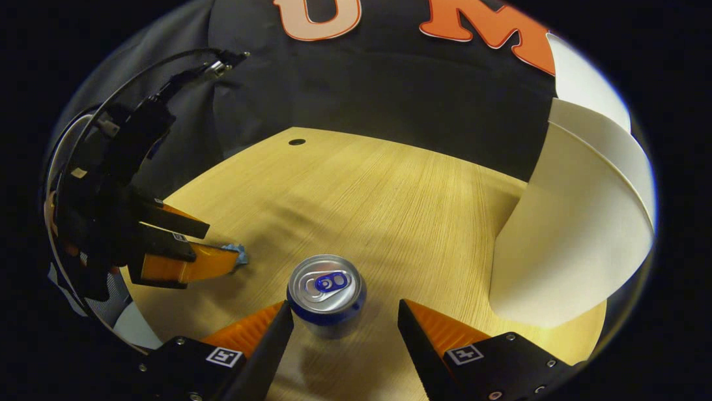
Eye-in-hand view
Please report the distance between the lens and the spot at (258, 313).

104 mm

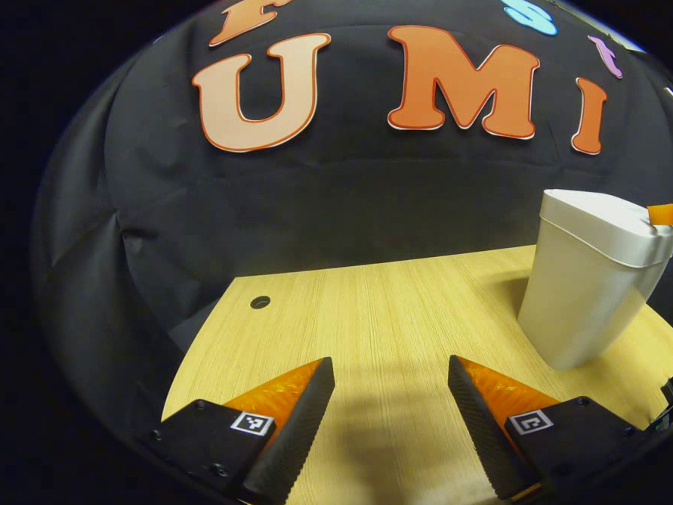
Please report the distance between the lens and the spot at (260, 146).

429 mm

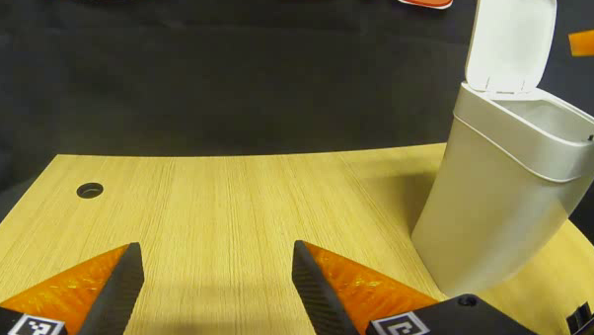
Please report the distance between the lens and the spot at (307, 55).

495 mm

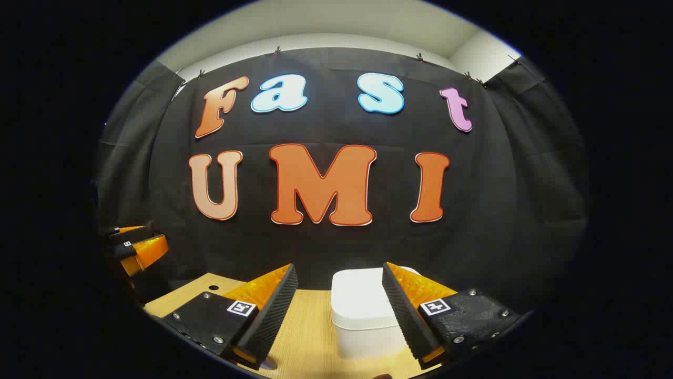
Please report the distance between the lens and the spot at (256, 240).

472 mm

